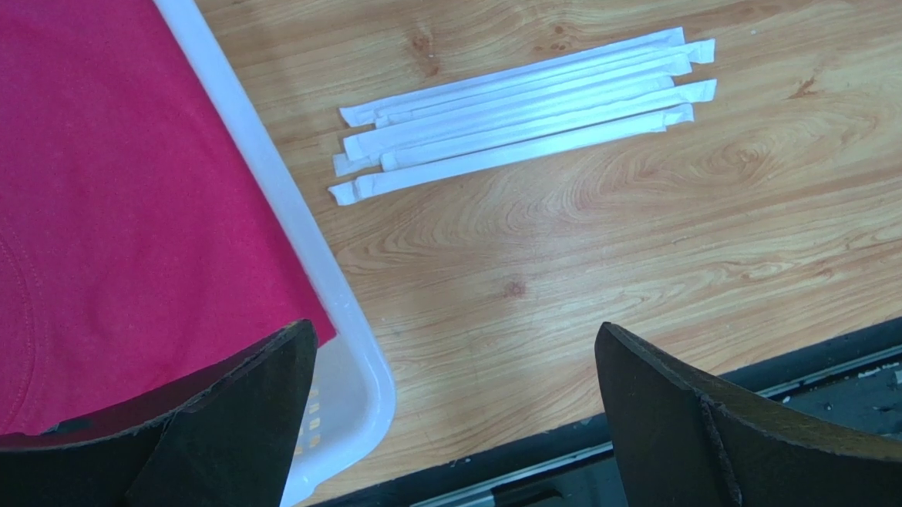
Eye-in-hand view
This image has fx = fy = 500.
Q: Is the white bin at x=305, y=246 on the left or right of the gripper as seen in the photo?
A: left
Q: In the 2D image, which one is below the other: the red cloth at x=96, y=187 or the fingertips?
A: the fingertips
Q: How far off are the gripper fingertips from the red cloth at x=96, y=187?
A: 8 in
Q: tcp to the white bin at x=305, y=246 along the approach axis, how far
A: 3 in
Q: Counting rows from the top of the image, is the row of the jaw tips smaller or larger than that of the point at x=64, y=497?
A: smaller
